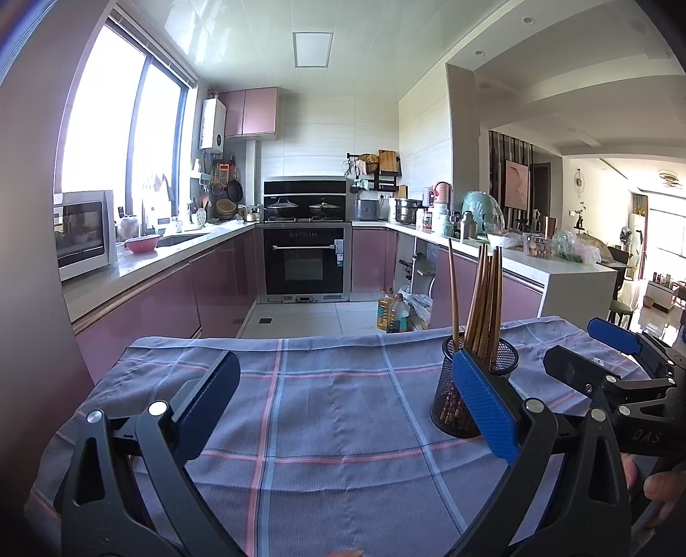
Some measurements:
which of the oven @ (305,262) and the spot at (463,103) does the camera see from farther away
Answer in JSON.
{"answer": "oven @ (305,262)"}
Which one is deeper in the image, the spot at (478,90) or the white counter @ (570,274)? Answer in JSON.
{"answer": "spot at (478,90)"}
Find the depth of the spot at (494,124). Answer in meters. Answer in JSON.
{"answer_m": 2.59}
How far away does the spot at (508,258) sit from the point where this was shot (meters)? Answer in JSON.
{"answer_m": 0.82}
